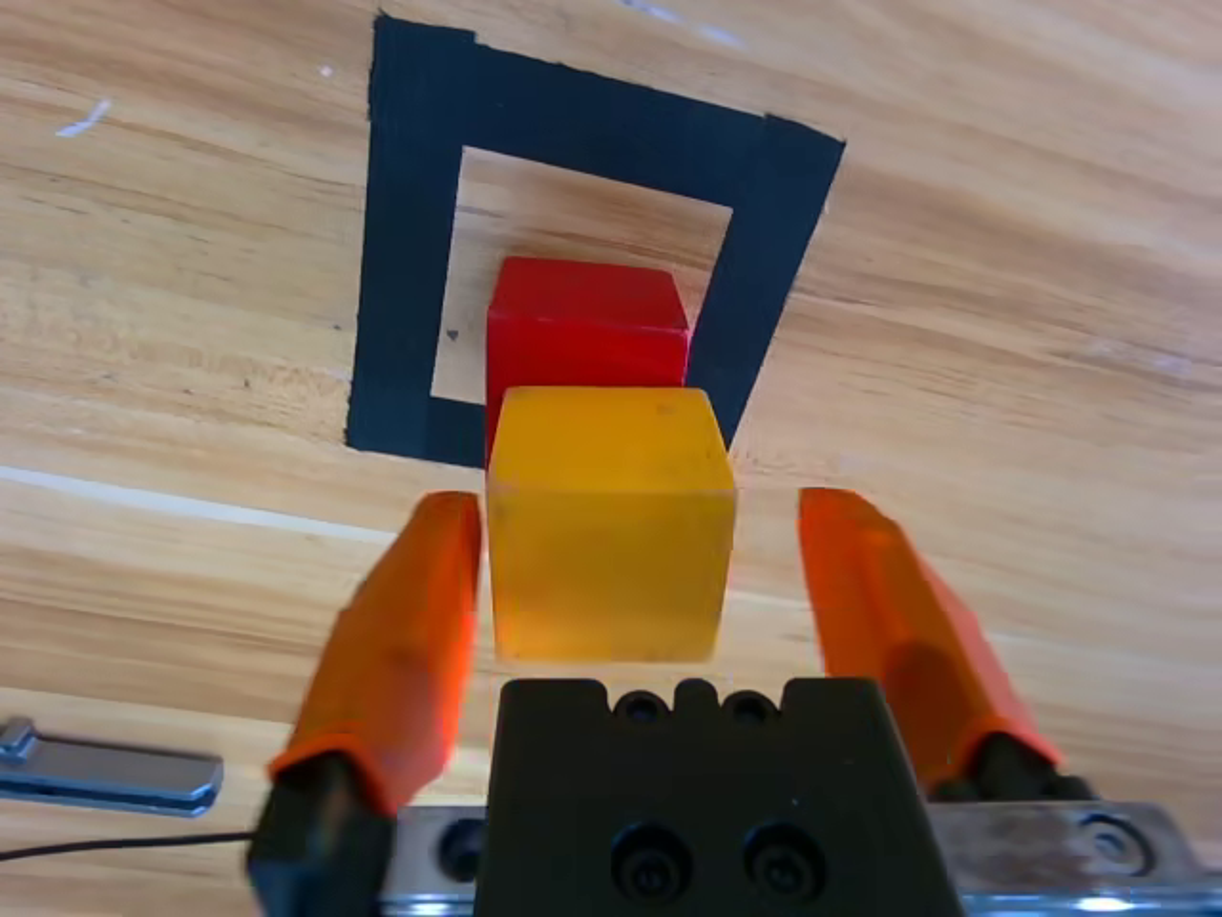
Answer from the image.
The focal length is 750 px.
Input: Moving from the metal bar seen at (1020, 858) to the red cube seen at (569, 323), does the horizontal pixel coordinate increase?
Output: no
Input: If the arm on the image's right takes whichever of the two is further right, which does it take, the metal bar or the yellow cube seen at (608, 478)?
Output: the metal bar
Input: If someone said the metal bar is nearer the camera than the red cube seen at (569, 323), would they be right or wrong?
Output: right
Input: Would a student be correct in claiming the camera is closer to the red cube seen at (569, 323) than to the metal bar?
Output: no
